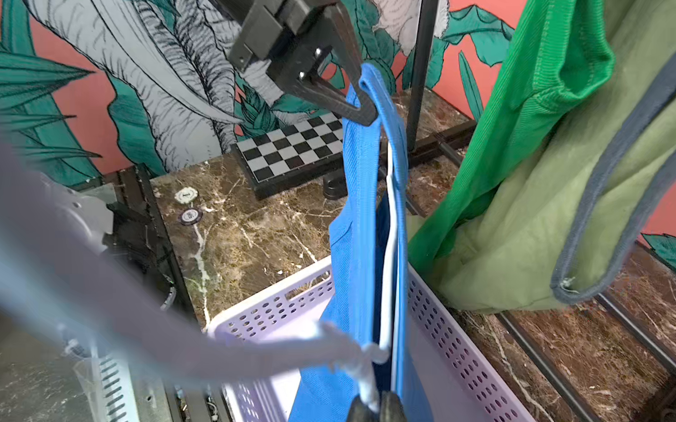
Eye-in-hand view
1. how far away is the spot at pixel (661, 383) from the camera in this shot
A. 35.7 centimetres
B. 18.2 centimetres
A
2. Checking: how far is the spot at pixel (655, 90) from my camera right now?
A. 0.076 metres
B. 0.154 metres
B
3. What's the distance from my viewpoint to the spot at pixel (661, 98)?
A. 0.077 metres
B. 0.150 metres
B
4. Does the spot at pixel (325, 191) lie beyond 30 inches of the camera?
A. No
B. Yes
A
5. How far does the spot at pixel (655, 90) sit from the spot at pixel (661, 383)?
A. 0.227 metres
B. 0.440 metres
B
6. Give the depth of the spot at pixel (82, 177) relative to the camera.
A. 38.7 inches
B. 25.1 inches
B
